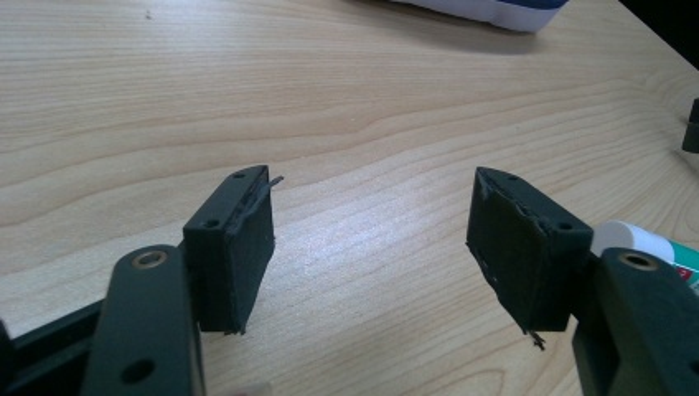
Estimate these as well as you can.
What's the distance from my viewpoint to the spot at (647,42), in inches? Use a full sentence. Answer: The spot at (647,42) has a depth from the camera of 17.5 in.
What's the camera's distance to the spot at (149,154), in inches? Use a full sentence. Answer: The range from the camera to the spot at (149,154) is 5.2 in.
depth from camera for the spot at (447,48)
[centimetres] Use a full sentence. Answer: The spot at (447,48) has a depth from the camera of 25.6 cm.
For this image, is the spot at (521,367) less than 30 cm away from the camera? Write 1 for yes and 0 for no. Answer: 1
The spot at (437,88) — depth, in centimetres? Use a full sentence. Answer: Relative to the camera, the spot at (437,88) sits at a depth of 22.4 cm.
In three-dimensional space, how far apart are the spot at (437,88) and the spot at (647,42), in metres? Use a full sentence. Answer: The 3D distance between the spot at (437,88) and the spot at (647,42) comes to 0.407 m.
